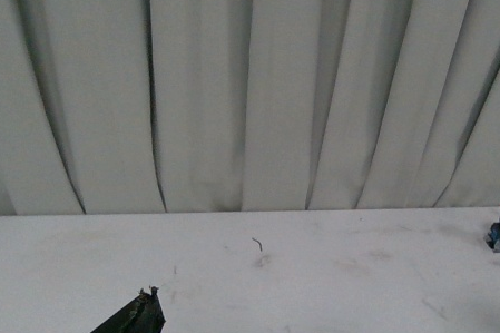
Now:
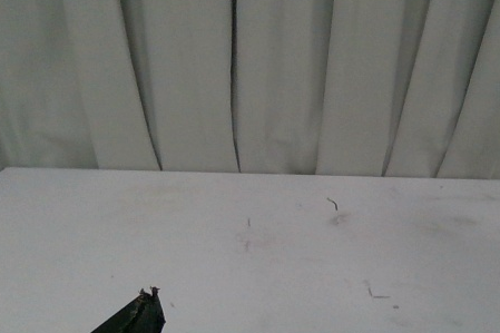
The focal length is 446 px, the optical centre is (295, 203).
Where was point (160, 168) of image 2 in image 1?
[83, 212]
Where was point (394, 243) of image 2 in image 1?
[315, 283]
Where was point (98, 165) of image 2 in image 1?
[15, 211]
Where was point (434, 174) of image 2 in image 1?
[354, 205]
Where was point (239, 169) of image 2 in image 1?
[166, 209]
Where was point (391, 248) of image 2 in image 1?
[311, 290]
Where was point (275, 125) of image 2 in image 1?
[198, 168]
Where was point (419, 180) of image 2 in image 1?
[340, 213]
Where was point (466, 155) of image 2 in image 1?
[381, 189]
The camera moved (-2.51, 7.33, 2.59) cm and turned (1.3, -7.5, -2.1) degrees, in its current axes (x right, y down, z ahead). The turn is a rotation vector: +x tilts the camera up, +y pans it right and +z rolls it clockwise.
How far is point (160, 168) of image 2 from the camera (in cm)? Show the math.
Match in image 1: (83, 212)
Lens distortion: small
Without the rotation = (83, 212) rotated by (-1.3, 7.5, 2.1) degrees = (150, 215)
Disparity in y = 215 - 168 = 47 px
Pixels from centre = 215 - 203 = 12 px
Depth = (focal length × move down - pixels from centre × move ahead) / disparity = (446 × 7.33 - 12 × 2.59) / 47 = (3269.18 - 31.08) / 47 = 3238.1 / 47 = 68.9 cm
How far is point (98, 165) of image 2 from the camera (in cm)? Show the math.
Match in image 1: (15, 211)
Lens distortion: small
Without the rotation = (15, 211) rotated by (-1.3, 7.5, 2.1) degrees = (90, 212)
Disparity in y = 212 - 165 = 47 px
Pixels from centre = 212 - 203 = 9 px
Depth = (focal length × move down - pixels from centre × move ahead) / disparity = (446 × 7.33 - 9 × 2.59) / 47 = (3269.18 - 23.31) / 47 = 3245.87 / 47 = 69.1 cm
